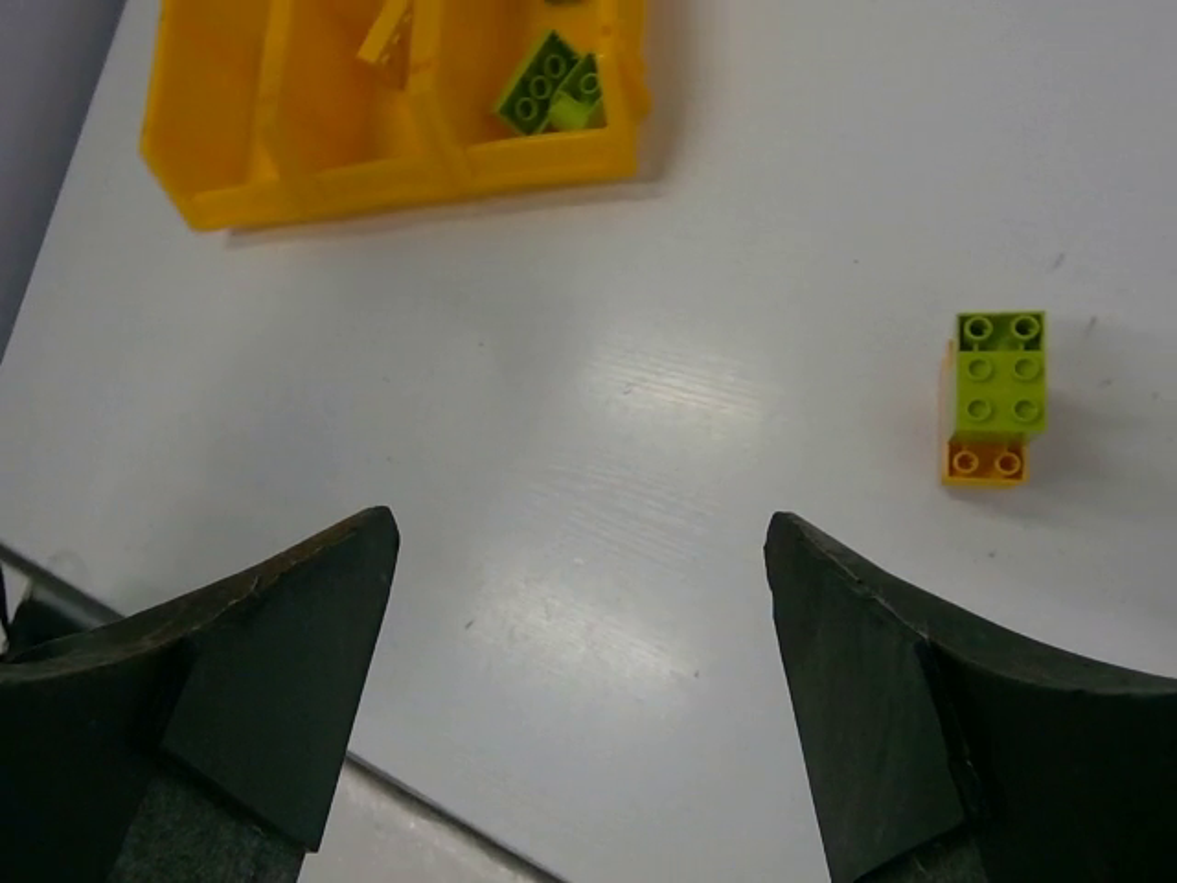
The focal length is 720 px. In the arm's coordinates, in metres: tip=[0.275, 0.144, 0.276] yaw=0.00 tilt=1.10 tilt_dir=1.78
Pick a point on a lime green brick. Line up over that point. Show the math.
Lime green brick: pixel (999, 381)
Where the gripper would land: (779, 558)
Error right in the image ≈ 0.100 m
Error up in the image ≈ 0.064 m
Image right, in the arm's axes = (cos(yaw), sin(yaw)) = (cos(0.00), sin(0.00)) = (1.000, 0.000)
Image up, in the arm's axes = (-sin(yaw), cos(yaw)) = (0.000, 1.000)
Move = error right × image right + error up × image up = 0.100 × (1.000, 0.000) + 0.064 × (0.000, 1.000) = (0.100, 0.064) m
New position = tip + move = (0.275, 0.144) + (0.100, 0.064) = (0.375, 0.208) m
Length of the move = √(0.100² + 0.064²) = 0.119 m
Lined up already (within 0.02 m)? 0.119 ≥ 0.02, so no
